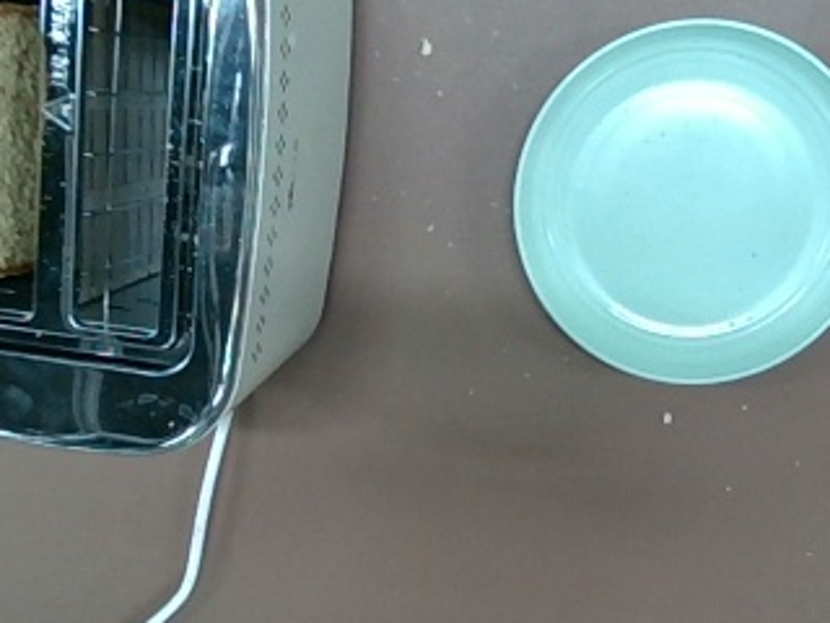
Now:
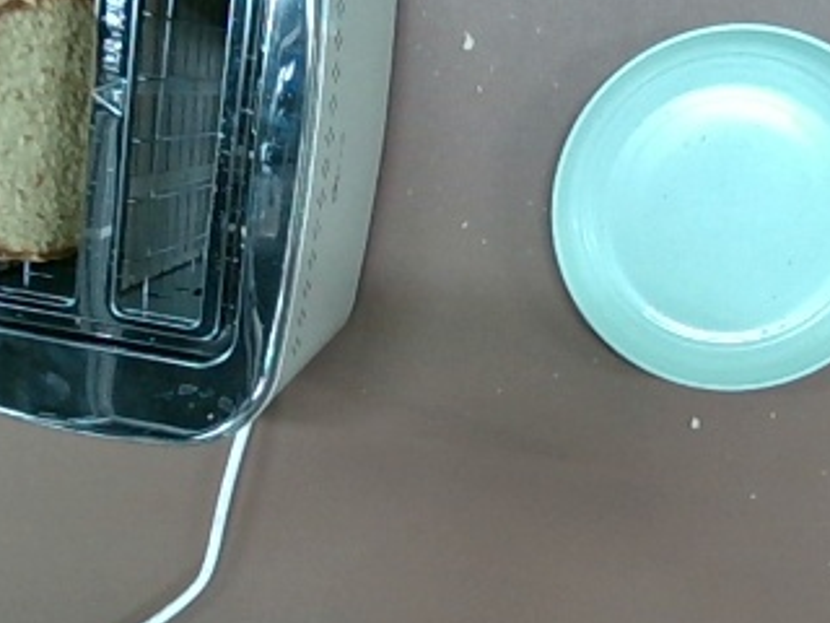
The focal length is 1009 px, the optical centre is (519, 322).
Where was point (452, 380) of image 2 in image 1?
[424, 382]
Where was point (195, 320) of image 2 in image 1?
[153, 330]
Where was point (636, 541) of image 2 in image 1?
[614, 537]
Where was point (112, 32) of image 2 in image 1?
[59, 48]
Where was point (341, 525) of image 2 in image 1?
[320, 531]
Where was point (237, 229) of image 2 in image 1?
[189, 239]
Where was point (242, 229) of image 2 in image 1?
[194, 238]
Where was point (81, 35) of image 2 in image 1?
[31, 52]
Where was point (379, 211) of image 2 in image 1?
[346, 217]
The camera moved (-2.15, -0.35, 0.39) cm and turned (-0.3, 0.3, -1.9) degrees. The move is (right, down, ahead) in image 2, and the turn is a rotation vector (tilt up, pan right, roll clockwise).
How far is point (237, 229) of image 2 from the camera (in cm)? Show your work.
In image 1: (189, 239)
Lens distortion: small
With the camera's turn undone = (189, 239) rotated by (0.3, -0.3, 1.9) degrees = (186, 223)
Shift in x = 186 - 237 = -51 px
Pixels from centre = 186 - 519 = -333 px
Depth = (focal length * move right - pixels from centre * move ahead) / shift = (1009 * (-2.15) - (-333) * 0.39) / (-51) = (-2169.35 - (-129.87)) / (-51) = -2039.48 / (-51) = 40.0 cm
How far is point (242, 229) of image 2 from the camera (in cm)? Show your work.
In image 1: (194, 238)
Lens distortion: small
With the camera's turn undone = (194, 238) rotated by (0.3, -0.3, 1.9) degrees = (191, 222)
Shift in x = 191 - 242 = -51 px
Pixels from centre = 191 - 519 = -328 px
Depth = (focal length * move right - pixels from centre * move ahead) / shift = (1009 * (-2.15) - (-328) * 0.39) / (-51) = (-2169.35 - (-127.92)) / (-51) = -2041.43 / (-51) = 40.0 cm
